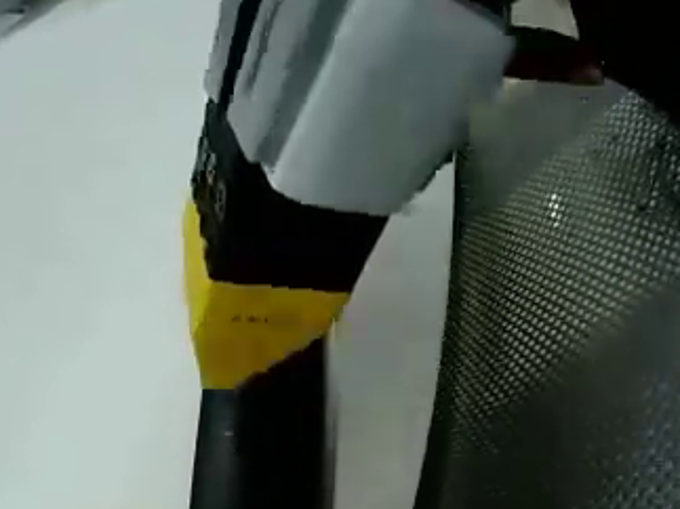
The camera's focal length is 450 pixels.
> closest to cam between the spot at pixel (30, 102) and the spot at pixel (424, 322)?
The spot at pixel (424, 322).
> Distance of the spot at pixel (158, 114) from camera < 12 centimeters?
Nope.
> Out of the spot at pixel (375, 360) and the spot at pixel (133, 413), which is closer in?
The spot at pixel (133, 413).
